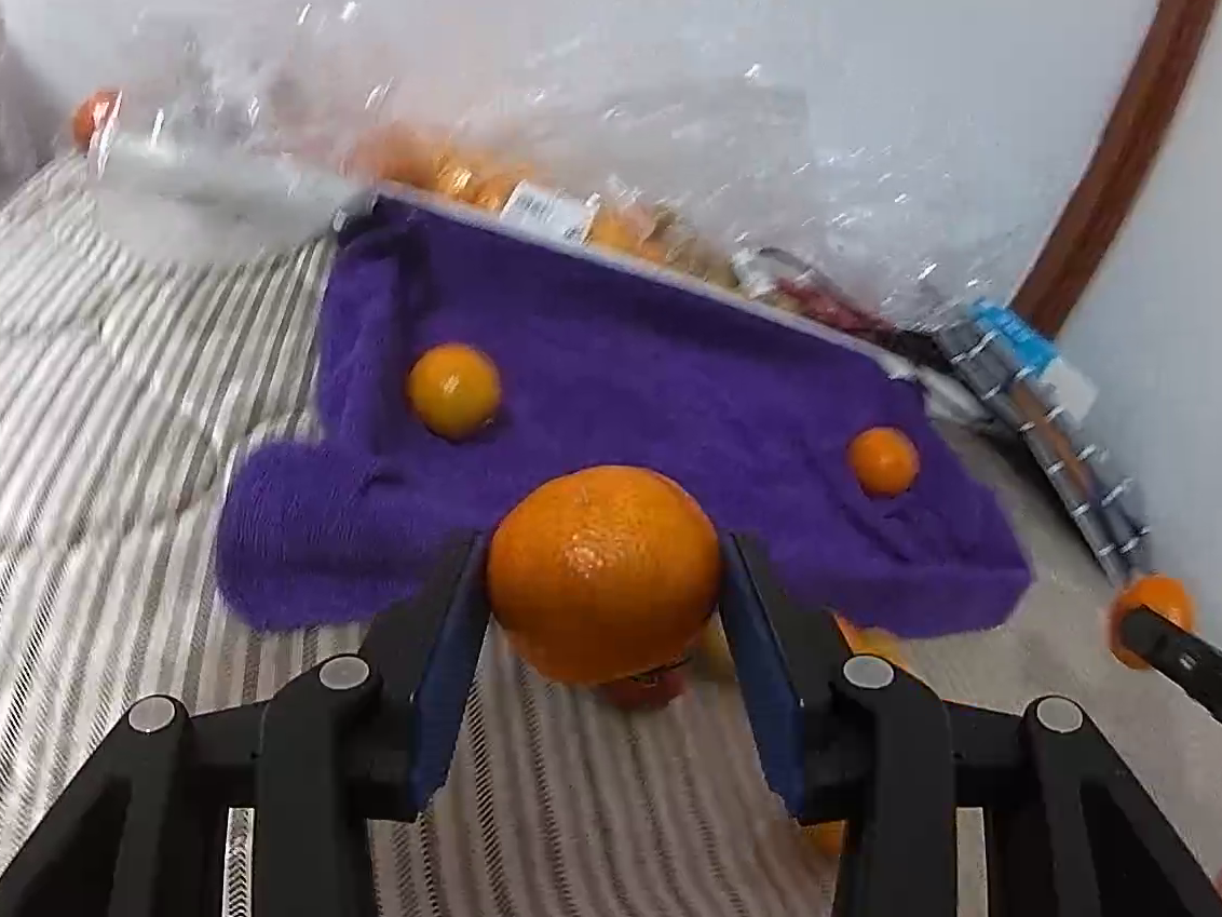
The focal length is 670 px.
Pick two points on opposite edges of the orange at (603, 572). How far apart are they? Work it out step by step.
True size ≈ 3.6 cm
Edge pixels: (577, 473), (631, 675)
Apparent size = √((631 - 577)² + (675 - 473)²) = 209 px
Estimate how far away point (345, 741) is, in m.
0.07
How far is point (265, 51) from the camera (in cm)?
25.4
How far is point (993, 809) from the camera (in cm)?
6.1
